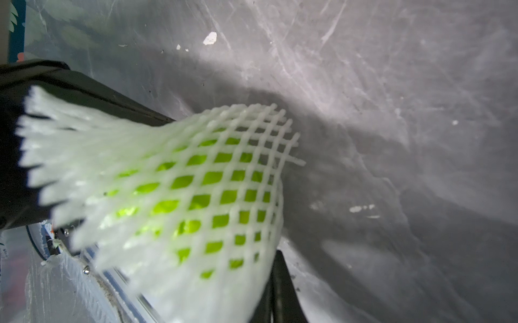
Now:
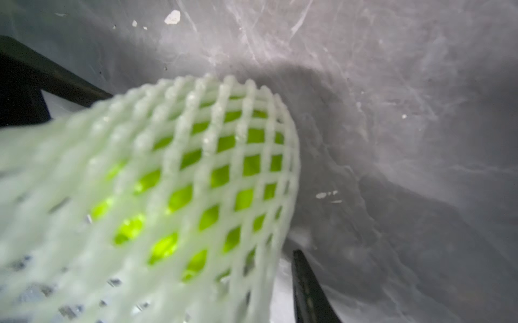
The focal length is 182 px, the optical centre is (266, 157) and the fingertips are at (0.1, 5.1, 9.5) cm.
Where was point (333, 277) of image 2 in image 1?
[371, 302]
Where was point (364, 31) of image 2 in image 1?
[403, 32]
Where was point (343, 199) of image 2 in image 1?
[381, 214]
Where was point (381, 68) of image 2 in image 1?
[424, 70]
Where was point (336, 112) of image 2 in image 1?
[372, 120]
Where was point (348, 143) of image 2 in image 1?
[386, 153]
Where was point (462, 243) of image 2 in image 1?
out of view
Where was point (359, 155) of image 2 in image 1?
[399, 166]
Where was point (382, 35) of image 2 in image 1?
[425, 35]
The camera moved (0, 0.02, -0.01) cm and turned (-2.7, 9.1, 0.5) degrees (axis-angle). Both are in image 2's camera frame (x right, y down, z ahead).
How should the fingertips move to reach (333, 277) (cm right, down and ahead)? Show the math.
Match in image 1: (371, 302)
Lens distortion: small
Without the rotation = (371, 302) rotated by (2.7, -9.1, -0.5) degrees = (334, 278)
Disparity in x = 334 - 333 = 1 px, too small to triangulate
Depth ≈ 10.3 cm
Right of the camera ≈ 3.8 cm
Down from the camera ≈ 6.4 cm
From the fingertips = (right, down, depth) - fingertips = (3.8, 6.4, 10.3) - (0.1, 5.1, 9.5) = (3.7, 1.3, 0.8) cm
If I closed now, would that point be between the fingertips? maybe
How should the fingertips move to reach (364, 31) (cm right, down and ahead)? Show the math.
Match in image 1: (403, 32)
Lens distortion: small
Without the rotation = (403, 32) rotated by (2.7, -9.1, -0.5) degrees = (365, 31)
Disparity in x = 365 - 364 = 1 px, too small to triangulate
Depth ≈ 9.0 cm
Right of the camera ≈ 4.8 cm
Down from the camera ≈ -5.9 cm
From the fingertips = (right, down, depth) - fingertips = (4.8, -5.9, 9.0) - (0.1, 5.1, 9.5) = (4.7, -11.0, -0.5) cm
If I closed now, would that point be between the fingertips? no
